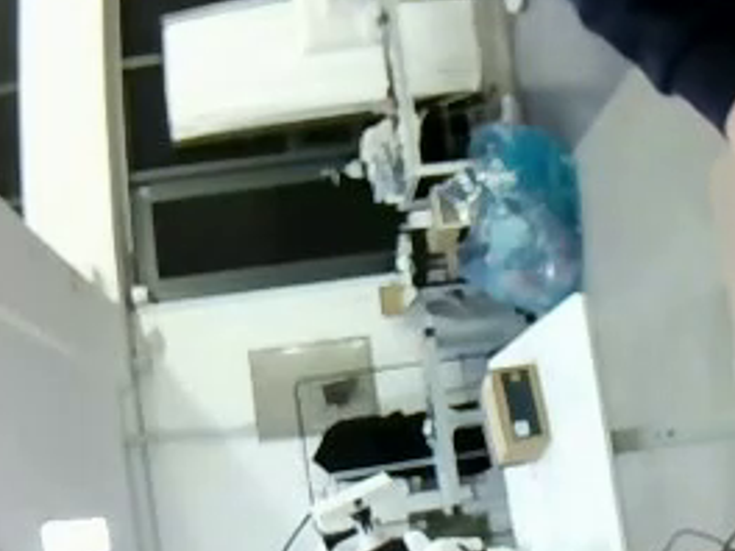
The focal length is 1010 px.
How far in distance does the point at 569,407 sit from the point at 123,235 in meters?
3.420

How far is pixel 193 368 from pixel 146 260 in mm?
606

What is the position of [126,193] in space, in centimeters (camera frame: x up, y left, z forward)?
(41.8, 120.4, 496.6)

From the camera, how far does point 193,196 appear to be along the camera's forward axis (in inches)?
191.54

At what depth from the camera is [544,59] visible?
164.18 inches

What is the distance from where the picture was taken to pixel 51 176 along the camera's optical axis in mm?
5026

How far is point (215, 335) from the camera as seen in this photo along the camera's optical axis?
462.7 centimetres

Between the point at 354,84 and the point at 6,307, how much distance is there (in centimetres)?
216.1

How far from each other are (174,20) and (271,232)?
1.321 m

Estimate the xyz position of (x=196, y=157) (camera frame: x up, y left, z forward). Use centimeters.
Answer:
(58.1, 84.2, 490.2)

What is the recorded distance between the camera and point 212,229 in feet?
15.857

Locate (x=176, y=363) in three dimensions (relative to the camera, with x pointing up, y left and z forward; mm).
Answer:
(-390, 883, 4610)

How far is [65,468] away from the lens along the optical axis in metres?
3.834

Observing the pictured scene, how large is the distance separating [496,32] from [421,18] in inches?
14.04

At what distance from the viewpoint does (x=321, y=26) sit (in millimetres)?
4564

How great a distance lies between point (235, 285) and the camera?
4.743 metres

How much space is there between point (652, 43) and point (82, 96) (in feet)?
15.695

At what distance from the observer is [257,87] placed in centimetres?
502.6
